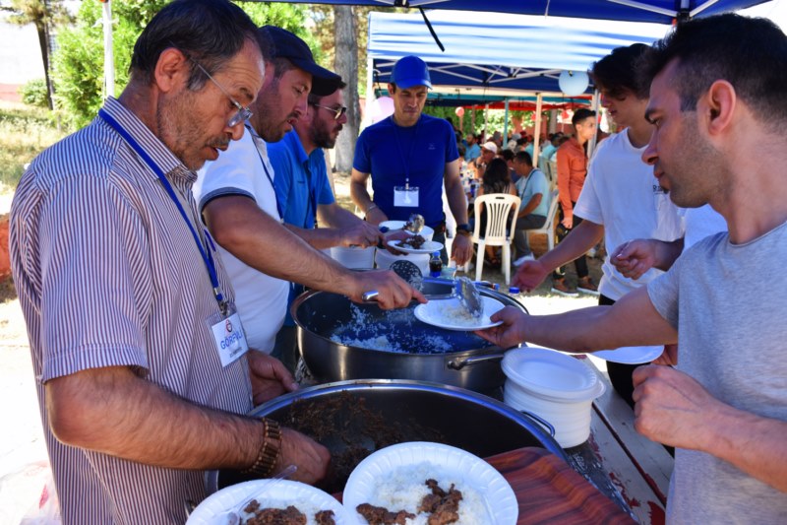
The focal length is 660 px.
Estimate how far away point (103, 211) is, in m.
0.891
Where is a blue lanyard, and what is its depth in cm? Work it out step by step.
Position in the image: (179, 206)
Edge pixels: (102, 109), (226, 312)
Size in pixels = √((226 − 102)² + (312 − 109)²) = 238 px
Actual size ≈ 41.0 cm
Distance = focal length × actual size ÷ size in pixels = 660 × 41.0 ÷ 238 = 113.7 cm
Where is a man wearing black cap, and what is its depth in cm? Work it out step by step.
Position in the image: (259, 206)
Edge pixels: (262, 29), (271, 351)
Size in pixels = √((271 − 262)² + (351 − 29)²) = 322 px
Actual size ≈ 71.4 cm
Distance = focal length × actual size ÷ size in pixels = 660 × 71.4 ÷ 322 = 146.3 cm
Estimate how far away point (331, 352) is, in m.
1.374
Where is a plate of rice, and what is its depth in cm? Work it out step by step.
Position in the image: (412, 485)
Edge pixels: (349, 477), (514, 494)
Size in pixels = √((514 − 349)² + (494 − 477)²) = 166 px
Actual size ≈ 24.5 cm
Distance = focal length × actual size ÷ size in pixels = 660 × 24.5 ÷ 166 = 97.4 cm
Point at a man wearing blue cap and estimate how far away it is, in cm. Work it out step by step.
Position in the image: (411, 163)
Edge pixels: (393, 66), (445, 257)
Size in pixels = √((445 − 393)² + (257 − 66)²) = 198 px
Actual size ≈ 89.2 cm
Distance = focal length × actual size ÷ size in pixels = 660 × 89.2 ÷ 198 = 297.3 cm
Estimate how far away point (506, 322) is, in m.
1.507
